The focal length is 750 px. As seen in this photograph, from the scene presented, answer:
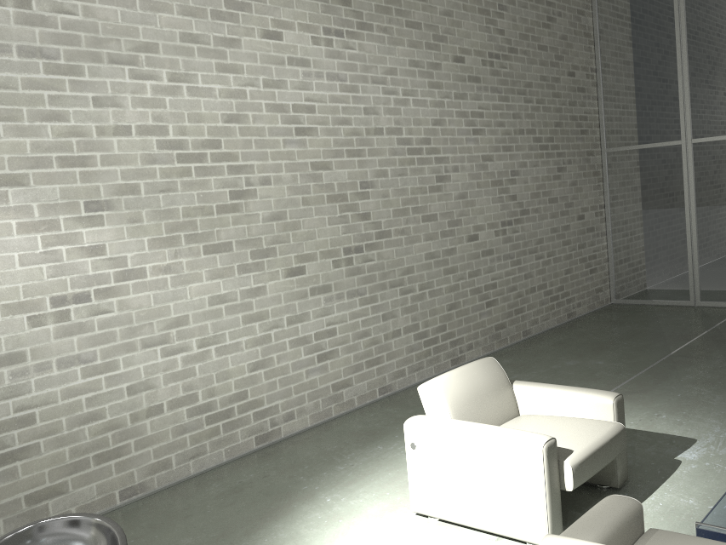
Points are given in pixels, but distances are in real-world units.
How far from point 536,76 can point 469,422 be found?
224 inches

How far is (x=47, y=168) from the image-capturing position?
14.0ft

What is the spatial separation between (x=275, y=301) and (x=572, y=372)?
284 cm

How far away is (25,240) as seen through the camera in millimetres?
4178

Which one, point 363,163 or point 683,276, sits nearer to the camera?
point 363,163

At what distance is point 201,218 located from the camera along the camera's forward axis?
199 inches

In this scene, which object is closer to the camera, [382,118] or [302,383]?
[302,383]

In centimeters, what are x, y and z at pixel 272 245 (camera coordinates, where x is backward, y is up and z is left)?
(-552, 20, 66)

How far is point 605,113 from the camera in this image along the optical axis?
9.62 m

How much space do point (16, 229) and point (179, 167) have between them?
3.71ft

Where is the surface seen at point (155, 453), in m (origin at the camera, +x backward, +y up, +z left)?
(-4.80, -1.14, 1.31)

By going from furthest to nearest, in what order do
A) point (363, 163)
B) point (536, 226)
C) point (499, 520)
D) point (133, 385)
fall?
point (536, 226) → point (363, 163) → point (133, 385) → point (499, 520)

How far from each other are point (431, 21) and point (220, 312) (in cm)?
354

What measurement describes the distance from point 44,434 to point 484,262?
15.2 ft

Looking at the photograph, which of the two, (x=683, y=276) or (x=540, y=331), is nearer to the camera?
(x=540, y=331)

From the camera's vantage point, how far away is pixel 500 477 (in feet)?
11.9

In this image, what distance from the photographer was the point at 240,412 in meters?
5.30

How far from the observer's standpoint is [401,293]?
6.64m

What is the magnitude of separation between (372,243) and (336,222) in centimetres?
46

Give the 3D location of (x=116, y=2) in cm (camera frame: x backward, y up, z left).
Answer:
(-457, 164, 150)

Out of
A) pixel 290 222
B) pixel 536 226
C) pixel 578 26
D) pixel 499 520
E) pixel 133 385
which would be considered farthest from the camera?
pixel 578 26

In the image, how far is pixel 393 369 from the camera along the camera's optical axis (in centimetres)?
656

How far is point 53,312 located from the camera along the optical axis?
430 cm
